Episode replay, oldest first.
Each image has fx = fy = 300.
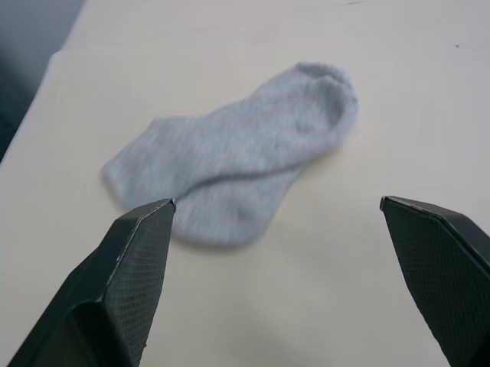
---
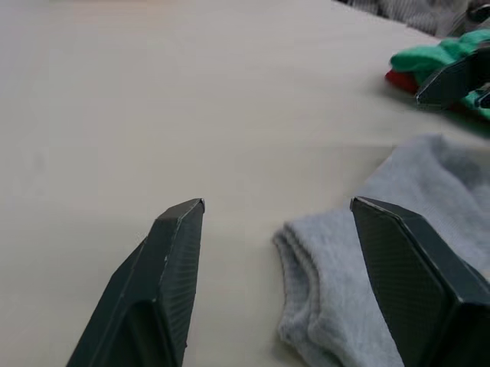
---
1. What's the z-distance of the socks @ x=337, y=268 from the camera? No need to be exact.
15 cm
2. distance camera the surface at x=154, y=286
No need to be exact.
6 cm
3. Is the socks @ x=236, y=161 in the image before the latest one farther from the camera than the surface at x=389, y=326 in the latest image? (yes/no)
yes
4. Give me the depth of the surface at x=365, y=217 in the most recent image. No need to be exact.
9 cm
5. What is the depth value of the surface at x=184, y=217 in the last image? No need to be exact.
8 cm
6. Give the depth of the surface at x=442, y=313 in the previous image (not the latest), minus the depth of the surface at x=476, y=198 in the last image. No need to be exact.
-15 cm
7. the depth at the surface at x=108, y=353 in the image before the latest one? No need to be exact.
6 cm
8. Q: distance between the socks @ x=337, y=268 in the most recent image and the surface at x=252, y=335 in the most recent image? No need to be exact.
5 cm
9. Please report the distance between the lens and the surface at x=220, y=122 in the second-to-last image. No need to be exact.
23 cm
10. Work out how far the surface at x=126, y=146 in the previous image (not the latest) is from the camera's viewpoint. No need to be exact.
23 cm
